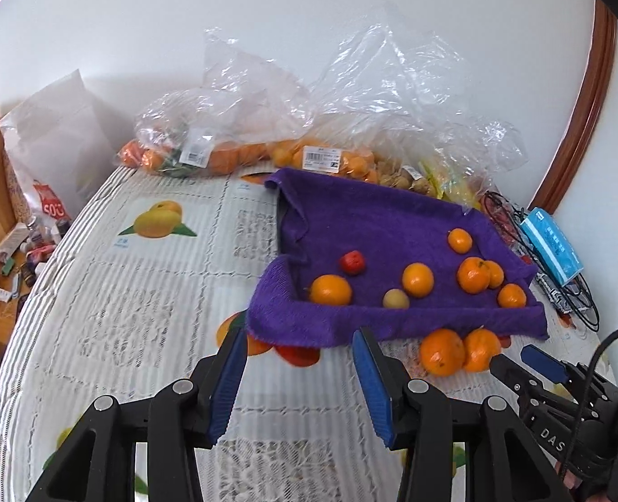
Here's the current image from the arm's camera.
Pick the nearer of the surface at (187, 256) and the surface at (324, 392). Answer in a sentence.
The surface at (187, 256) and the surface at (324, 392) differ in depth, and the closer of them is the surface at (324, 392).

Pick the nearer of the surface at (139, 319) and the surface at (371, 368). Answer in a sentence.
The surface at (139, 319) and the surface at (371, 368) differ in depth, and the closer of them is the surface at (371, 368).

Pick the nearer of the surface at (441, 476) and the surface at (210, 214). Answer in a sentence.
The surface at (441, 476) and the surface at (210, 214) differ in depth, and the closer of them is the surface at (441, 476).

Estimate depth: the surface at (314, 216). Answer in a sentence.
In camera coordinates, the surface at (314, 216) has a depth of 32.6 centimeters.

Could you work out the distance between the surface at (324, 392) and the surface at (139, 319)? Answer in a sentence.
Between the surface at (324, 392) and the surface at (139, 319), the distance is 15.6 centimeters.

distance the surface at (187, 256) and the surface at (371, 368)
Answer in a sentence.
The vector from the surface at (187, 256) to the surface at (371, 368) has a length of 21.2 centimeters.

